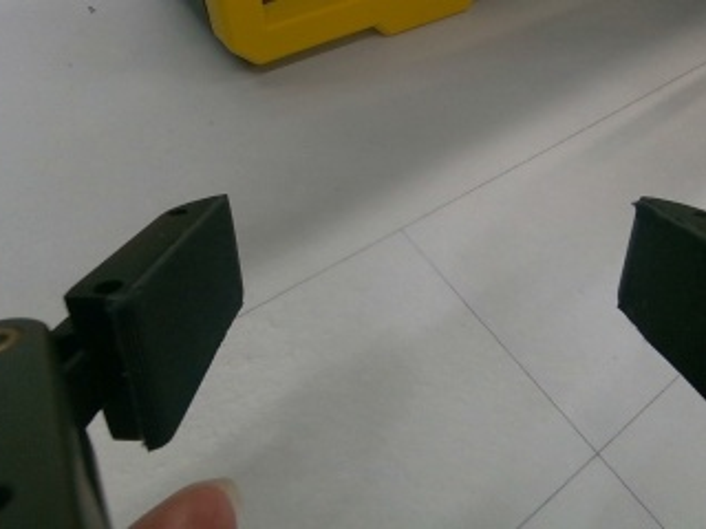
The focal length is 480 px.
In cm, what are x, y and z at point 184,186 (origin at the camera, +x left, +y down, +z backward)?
(6.0, -2.8, -17.9)

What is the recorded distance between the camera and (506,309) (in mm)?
150

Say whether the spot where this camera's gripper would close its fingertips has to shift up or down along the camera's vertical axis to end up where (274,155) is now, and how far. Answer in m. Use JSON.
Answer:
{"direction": "up", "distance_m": 0.037}

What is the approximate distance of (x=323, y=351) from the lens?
14.3 cm

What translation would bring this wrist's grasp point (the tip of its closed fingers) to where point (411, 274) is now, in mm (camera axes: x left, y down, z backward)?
(-4, 8, -51)

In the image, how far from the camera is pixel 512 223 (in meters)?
0.169

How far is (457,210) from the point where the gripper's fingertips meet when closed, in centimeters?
7.1

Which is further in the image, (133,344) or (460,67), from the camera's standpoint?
(460,67)

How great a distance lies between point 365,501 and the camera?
0.120 m

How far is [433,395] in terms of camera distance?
13.5 cm

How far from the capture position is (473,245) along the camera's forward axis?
0.164 m

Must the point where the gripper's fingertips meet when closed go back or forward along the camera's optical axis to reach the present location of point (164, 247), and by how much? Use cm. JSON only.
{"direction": "back", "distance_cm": 2.5}

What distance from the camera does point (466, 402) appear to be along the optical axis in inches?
5.26

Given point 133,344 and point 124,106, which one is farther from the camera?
point 124,106

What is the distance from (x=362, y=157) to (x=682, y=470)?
5.73 inches

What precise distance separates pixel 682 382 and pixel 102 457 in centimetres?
16.4

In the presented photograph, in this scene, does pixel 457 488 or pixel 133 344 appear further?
pixel 457 488

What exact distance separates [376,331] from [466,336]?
1.10 inches

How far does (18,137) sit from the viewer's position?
19.2cm

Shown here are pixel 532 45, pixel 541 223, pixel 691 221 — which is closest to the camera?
pixel 691 221

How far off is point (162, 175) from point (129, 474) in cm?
10.3

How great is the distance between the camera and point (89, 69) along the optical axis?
21.6cm

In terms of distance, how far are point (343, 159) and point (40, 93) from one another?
12.8 cm

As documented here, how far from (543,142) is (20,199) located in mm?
196

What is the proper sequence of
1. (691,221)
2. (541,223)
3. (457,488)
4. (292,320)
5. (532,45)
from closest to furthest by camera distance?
(691,221)
(457,488)
(292,320)
(541,223)
(532,45)

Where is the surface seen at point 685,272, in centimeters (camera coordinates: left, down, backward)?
(-4.9, 0.1, -6.7)

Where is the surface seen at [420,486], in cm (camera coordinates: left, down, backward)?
(-1.7, 5.7, -12.2)
